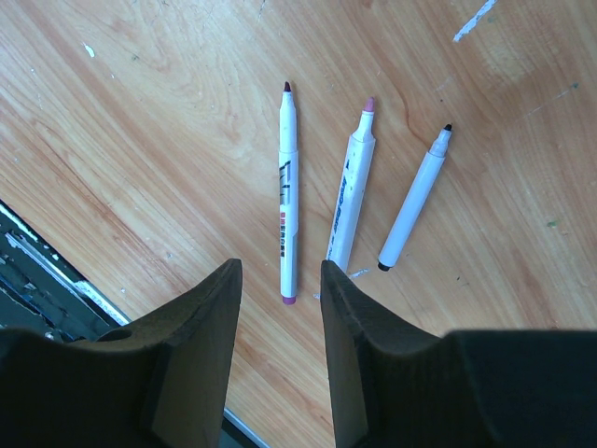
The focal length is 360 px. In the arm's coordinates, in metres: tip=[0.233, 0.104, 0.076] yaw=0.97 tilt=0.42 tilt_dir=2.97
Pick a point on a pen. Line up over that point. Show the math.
Pen: pixel (289, 154)
Where the gripper would land: (305, 204)
Gap right in the image ~ -0.006 m
Gap up in the image ~ 0.031 m
Image right, in the arm's axes = (cos(yaw), sin(yaw)) = (cos(0.97), sin(0.97)) = (0.565, 0.825)
Image up, in the arm's axes = (-sin(yaw), cos(yaw)) = (-0.825, 0.565)
Move = gap right * image right + gap up * image up = -0.006 * (0.565, 0.825) + 0.031 * (-0.825, 0.565) = (-0.029, 0.013) m
Target = tip + move = (0.233, 0.104) + (-0.029, 0.013) = (0.204, 0.117) m
Distance to move = sqrt((-0.029)**2 + 0.013**2) = 0.032 m
Already lined up (within 0.02 m)? 0.032 >= 0.02, so no
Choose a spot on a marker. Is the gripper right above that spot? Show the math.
Marker: pixel (434, 159)
Where the gripper would land: (305, 204)
Gap right in the image ~ 0.063 m
Gap up in the image ~ 0.034 m
Image right, in the arm's axes = (cos(yaw), sin(yaw)) = (cos(0.97), sin(0.97)) = (0.565, 0.825)
Image up, in the arm's axes = (-sin(yaw), cos(yaw)) = (-0.825, 0.565)
Move = gap right * image right + gap up * image up = 0.063 * (0.565, 0.825) + 0.034 * (-0.825, 0.565) = (0.008, 0.071) m
Target = tip + move = (0.233, 0.104) + (0.008, 0.071) = (0.241, 0.175) m
Distance to move = sqrt(0.008**2 + 0.071**2) = 0.071 m
Lined up (within 0.02 m)? 0.071 >= 0.02, so no
